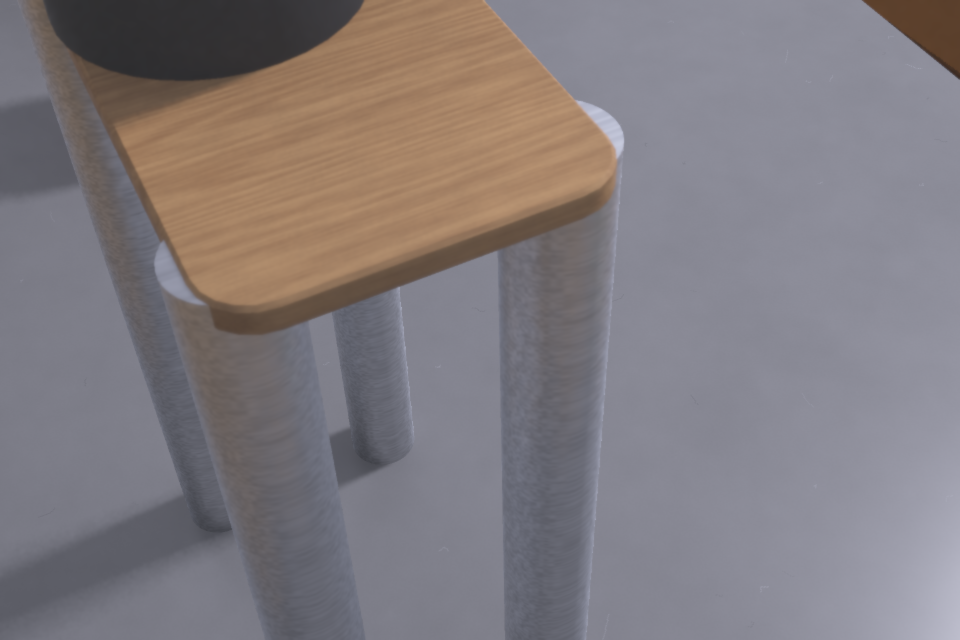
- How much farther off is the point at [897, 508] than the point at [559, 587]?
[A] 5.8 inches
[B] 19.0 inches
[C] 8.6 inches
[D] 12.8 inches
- A
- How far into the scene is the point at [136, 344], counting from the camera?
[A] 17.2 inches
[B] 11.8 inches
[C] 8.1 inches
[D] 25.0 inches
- A
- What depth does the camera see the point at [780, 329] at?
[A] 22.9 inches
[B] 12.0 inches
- A
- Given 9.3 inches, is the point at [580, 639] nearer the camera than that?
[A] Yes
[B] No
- B
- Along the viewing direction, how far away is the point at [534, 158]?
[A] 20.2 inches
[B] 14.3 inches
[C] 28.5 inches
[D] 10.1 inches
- D
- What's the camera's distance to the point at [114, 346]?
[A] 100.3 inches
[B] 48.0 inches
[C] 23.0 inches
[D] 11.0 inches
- C
